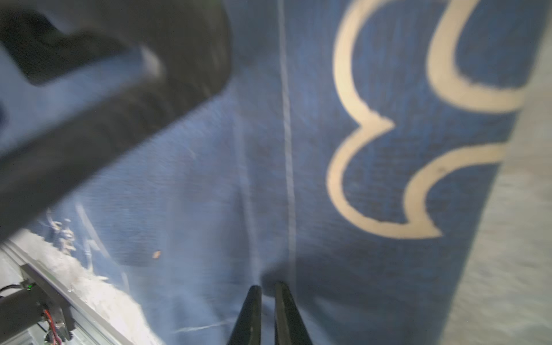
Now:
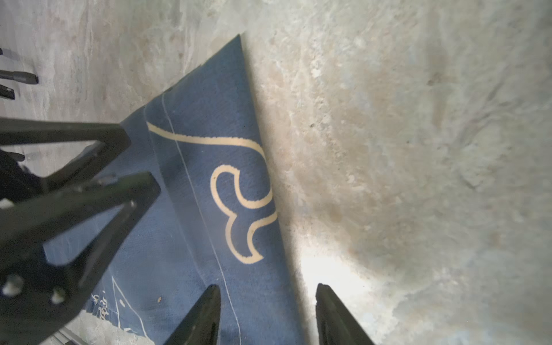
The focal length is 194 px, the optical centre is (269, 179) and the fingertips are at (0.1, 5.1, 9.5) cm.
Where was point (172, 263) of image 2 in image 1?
[188, 200]
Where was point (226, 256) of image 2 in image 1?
[313, 204]
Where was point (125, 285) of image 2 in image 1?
[101, 222]
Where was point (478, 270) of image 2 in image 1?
out of view
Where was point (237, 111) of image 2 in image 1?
out of view
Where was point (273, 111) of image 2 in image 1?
out of view
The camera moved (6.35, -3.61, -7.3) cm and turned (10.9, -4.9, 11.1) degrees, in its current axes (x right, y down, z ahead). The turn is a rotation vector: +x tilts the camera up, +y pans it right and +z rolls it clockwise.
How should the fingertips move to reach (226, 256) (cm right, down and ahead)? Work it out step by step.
In image 1: (313, 204)
Lens distortion: small
With the camera's turn undone = (313, 204) rotated by (-10.9, 4.9, -11.1) degrees = (341, 232)
Disparity in x = 341 - 226 = 115 px
Pixels from centre = 341 - 269 = 72 px
Depth = (focal length * move right - pixels from centre * move ahead) / disparity = (194 * 6.35 - 72 * (-7.3)) / 115 = (1231.9 - (-525.6)) / 115 = 1757.5 / 115 = 15.3 cm
Right of the camera ≈ -3.4 cm
Down from the camera ≈ 5.7 cm
From the fingertips = (right, down, depth) - fingertips = (-3.4, 5.7, 15.3) - (0.1, 5.1, 9.5) = (-3.5, 0.6, 5.8) cm
If I closed now, would that point be between the fingertips? no
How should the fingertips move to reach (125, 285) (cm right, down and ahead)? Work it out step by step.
In image 1: (101, 222)
Lens distortion: small
With the camera's turn undone = (101, 222) rotated by (-10.9, 4.9, -11.1) degrees = (131, 290)
Disparity in x = 131 - 125 = 6 px, too small to triangulate
Depth by eye ≈ 23.5 cm
Right of the camera ≈ -17.5 cm
Down from the camera ≈ 12.0 cm
From the fingertips = (right, down, depth) - fingertips = (-17.5, 12.0, 23.5) - (0.1, 5.1, 9.5) = (-17.6, 6.9, 14.0) cm
If I closed now, would that point be between the fingertips? no
